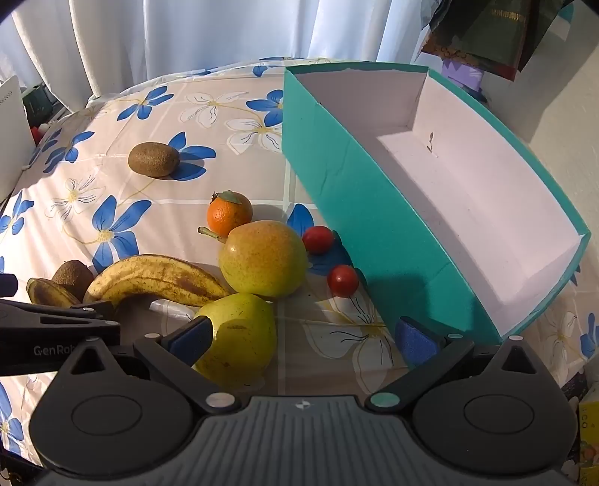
[INFO] pixel (307, 433) depth (from camera): 45 millimeters
[INFO] pixel (365, 281) depth (from camera): 234 millimeters
[INFO] pixel (486, 85) depth (from camera): 473 millimeters
